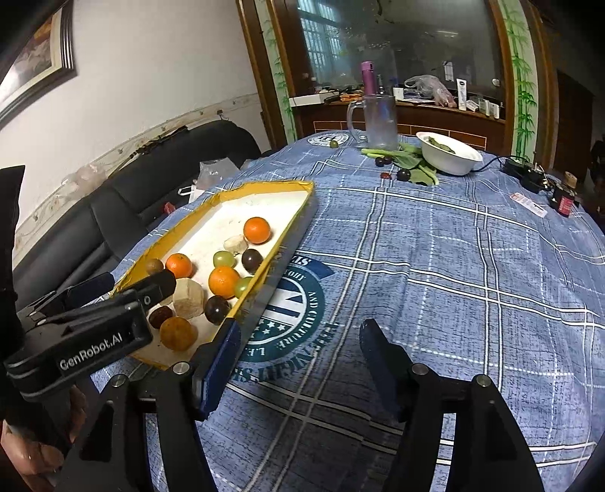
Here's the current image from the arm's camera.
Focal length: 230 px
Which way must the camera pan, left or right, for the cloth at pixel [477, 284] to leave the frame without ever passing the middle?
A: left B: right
A
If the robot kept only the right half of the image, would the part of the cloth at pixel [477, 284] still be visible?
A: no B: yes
B
